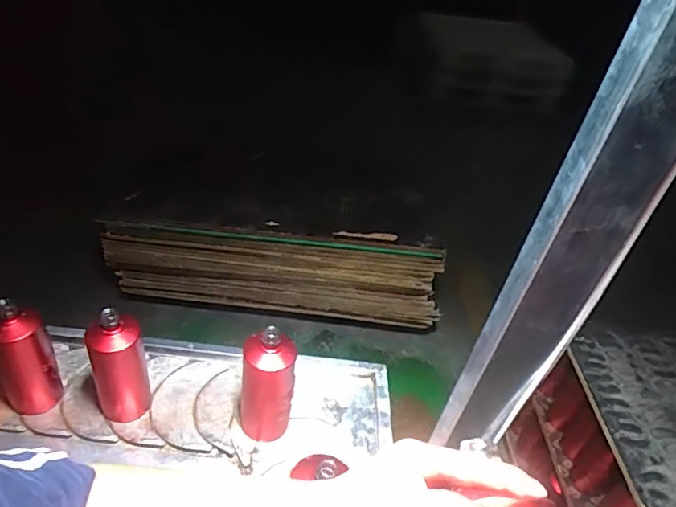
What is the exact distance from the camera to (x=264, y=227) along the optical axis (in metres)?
1.689

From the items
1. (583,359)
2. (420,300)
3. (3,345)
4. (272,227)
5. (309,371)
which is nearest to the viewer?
(3,345)

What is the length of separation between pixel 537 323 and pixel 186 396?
2.040ft

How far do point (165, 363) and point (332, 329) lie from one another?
112.9 centimetres

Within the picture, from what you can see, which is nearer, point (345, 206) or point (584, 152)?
point (584, 152)

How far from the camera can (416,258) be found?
1.760m

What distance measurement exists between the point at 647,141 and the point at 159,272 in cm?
164.8

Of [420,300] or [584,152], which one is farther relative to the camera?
[420,300]

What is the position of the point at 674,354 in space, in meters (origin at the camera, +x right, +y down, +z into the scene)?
(0.845, 0.256, 1.349)

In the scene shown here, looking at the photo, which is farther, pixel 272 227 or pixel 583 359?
pixel 272 227

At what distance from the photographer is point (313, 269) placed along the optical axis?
177.3 centimetres

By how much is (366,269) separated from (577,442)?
79.6 centimetres

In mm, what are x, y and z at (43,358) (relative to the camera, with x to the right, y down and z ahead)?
(-463, 165, 757)

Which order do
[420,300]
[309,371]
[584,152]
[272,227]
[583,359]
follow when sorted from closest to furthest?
[584,152] → [309,371] → [583,359] → [272,227] → [420,300]

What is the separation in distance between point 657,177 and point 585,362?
104.6 centimetres

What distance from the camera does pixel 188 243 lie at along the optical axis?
1706mm

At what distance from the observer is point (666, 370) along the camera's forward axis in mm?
1307

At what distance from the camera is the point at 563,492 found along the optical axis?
1.286 metres

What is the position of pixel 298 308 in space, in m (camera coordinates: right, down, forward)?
(-0.151, 0.205, 1.889)

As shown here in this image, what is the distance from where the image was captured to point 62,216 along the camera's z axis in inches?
61.98

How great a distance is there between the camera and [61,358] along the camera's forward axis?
88.4cm

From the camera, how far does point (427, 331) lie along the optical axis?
206.2cm

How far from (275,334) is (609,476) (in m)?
0.902
